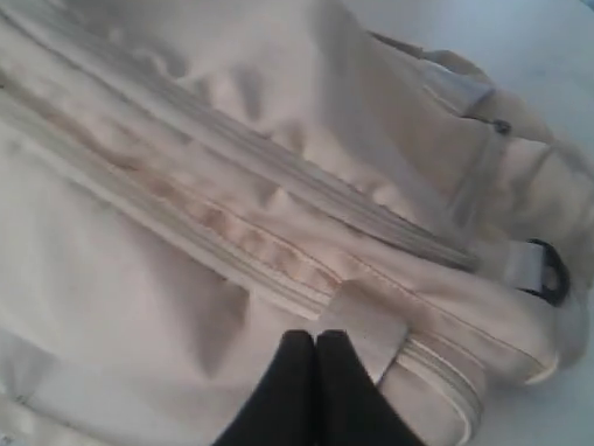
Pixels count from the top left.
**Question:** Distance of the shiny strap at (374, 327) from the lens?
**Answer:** 9.9 in

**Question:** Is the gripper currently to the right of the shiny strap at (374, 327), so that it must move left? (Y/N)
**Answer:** N

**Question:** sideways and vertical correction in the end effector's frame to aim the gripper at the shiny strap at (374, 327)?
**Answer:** 1.1 in to the right, 2.4 in down

